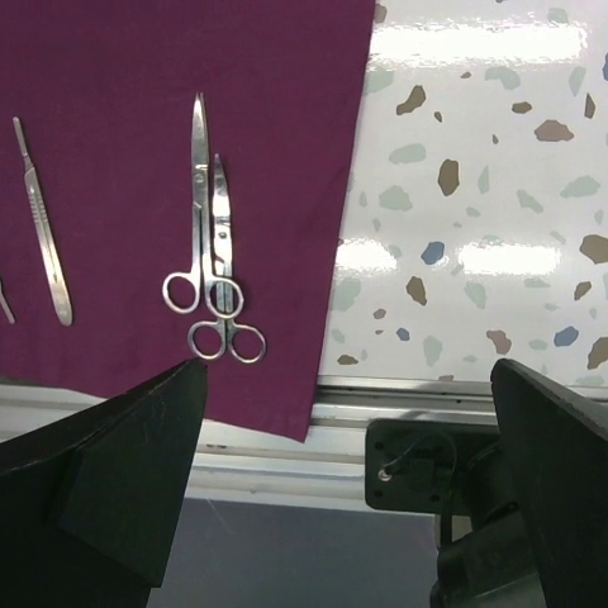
if the hand moves 6.5 cm straight ahead, does it still fall short of the slim pointed silver instrument at (57, 285)
A. No
B. Yes
Answer:
B
How far ahead along the tool axis is the cloth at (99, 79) from the TCP?
A. 44 cm
B. 21 cm
C. 31 cm
Answer:
B
How much reach is still needed along the approach axis to get level with the scissors?
A. 29 cm
B. 14 cm
C. 61 cm
Answer:
B
If the gripper were to line up with the scissors, would it shift left or right?
A. left
B. right
Answer:
A
